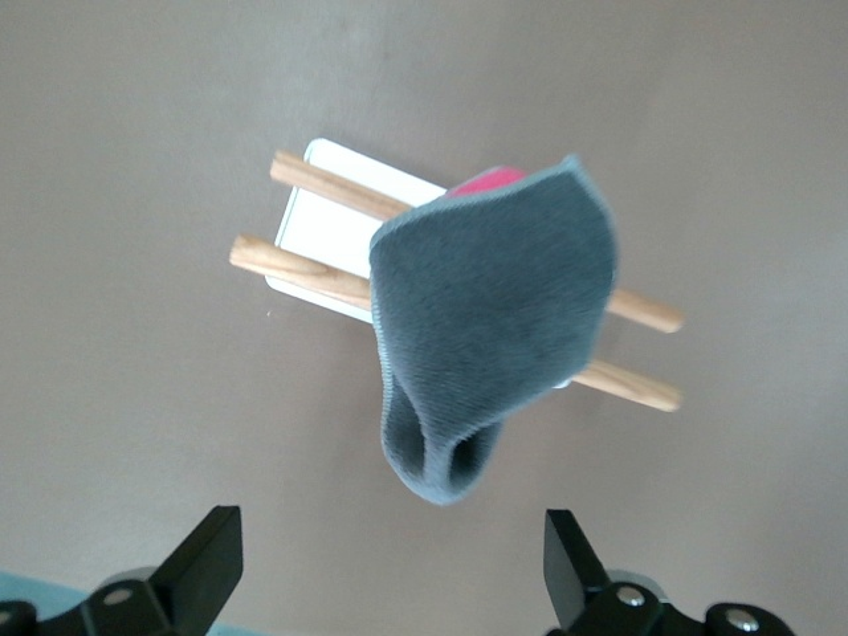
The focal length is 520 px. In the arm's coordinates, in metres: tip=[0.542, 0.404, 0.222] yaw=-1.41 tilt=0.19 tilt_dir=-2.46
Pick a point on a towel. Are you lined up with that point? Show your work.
Towel: pixel (493, 281)
Going straight down, the gripper lands at: (392, 472)
Error right in the picture ≈ 0.034 m
Error up in the picture ≈ 0.072 m
Picture right, in the arm's axes = (cos(yaw), sin(yaw)) = (cos(-1.41), sin(-1.41)) = (0.160, -0.987)
Picture up, in the arm's axes = (-sin(yaw), cos(yaw)) = (0.987, 0.160)
Move = error right × picture right + error up × picture up = 0.034 × (0.160, -0.987) + 0.072 × (0.987, 0.160) = (0.077, -0.022) m
Goal = tip + move = (0.542, 0.404) + (0.077, -0.022) = (0.619, 0.382) m
Length of the move = √(0.077² + (-0.022)²) = 0.080 m
Lined up (within 0.02 m)? 0.080 ≥ 0.02, so no
